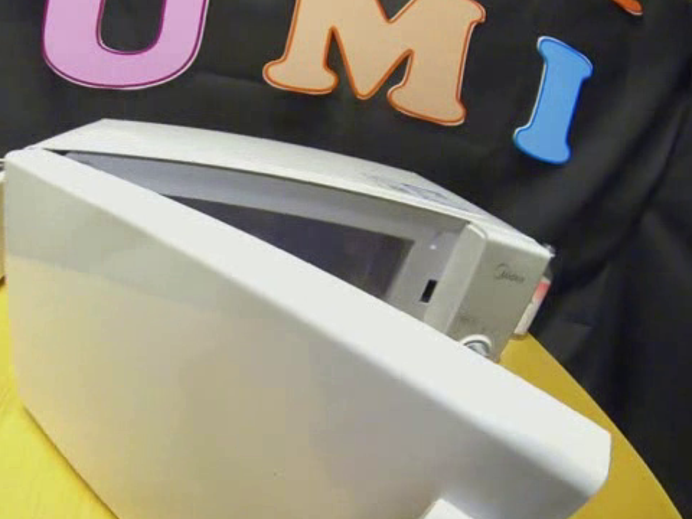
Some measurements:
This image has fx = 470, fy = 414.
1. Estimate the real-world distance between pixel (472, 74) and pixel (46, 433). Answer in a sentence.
I get 82.2 centimeters.
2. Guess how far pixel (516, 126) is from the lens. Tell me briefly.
Maybe 78.4 centimeters.
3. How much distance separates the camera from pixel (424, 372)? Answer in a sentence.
It's 12.2 centimeters away.
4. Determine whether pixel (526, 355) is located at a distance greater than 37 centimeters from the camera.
Yes
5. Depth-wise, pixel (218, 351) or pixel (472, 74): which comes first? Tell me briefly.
Closer: pixel (218, 351)
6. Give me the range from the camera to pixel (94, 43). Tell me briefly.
56.6 centimeters, roughly.
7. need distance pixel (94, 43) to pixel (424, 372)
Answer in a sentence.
I'd say 71.9 centimeters.
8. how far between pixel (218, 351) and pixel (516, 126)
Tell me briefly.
~79.9 centimeters
